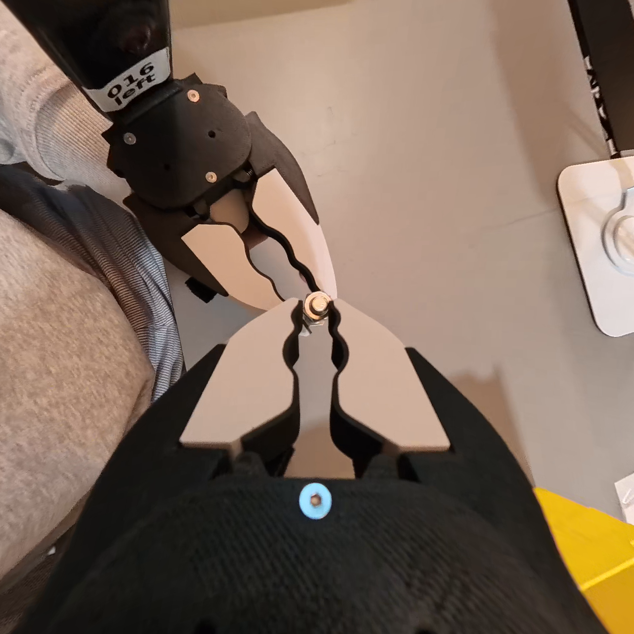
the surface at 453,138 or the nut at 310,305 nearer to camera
the nut at 310,305
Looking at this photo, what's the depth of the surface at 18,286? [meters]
approx. 0.214 meters
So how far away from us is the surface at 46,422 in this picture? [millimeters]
approx. 197 millimeters
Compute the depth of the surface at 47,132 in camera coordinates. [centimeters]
approx. 17.9 centimeters
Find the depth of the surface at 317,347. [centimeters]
approx. 27.6 centimeters
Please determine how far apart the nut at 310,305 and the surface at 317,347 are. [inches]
approx. 5.6 inches
